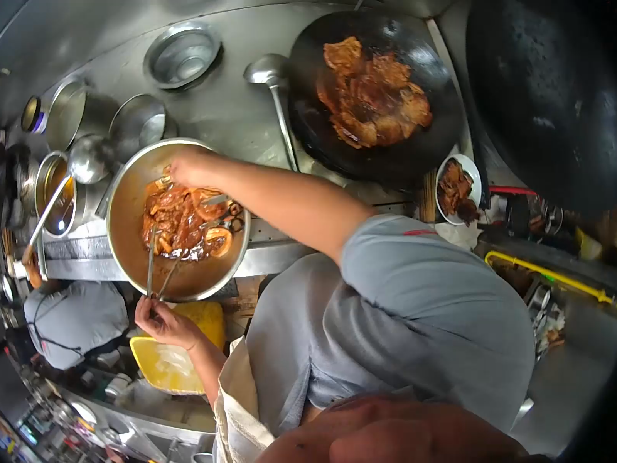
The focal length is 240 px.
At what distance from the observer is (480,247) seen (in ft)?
4.886

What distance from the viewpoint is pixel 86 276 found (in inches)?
22.28

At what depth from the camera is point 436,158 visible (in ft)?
1.988

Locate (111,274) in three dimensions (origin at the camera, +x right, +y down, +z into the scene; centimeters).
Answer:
(-62.0, 14.9, 55.3)

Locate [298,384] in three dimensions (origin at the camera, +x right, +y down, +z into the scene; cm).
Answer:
(-0.6, 15.4, 20.2)

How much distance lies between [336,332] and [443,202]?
0.602 meters

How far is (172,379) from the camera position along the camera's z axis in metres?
0.912

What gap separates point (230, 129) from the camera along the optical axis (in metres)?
0.572

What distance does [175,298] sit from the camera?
1.435 ft

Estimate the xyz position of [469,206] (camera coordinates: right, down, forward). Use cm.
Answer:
(54.2, -7.4, 65.5)

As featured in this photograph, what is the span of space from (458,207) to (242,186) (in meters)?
0.699

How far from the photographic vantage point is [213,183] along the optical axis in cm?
31.7

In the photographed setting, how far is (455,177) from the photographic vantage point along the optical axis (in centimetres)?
63.6

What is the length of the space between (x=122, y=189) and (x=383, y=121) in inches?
26.21

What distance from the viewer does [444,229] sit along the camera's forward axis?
0.963 metres
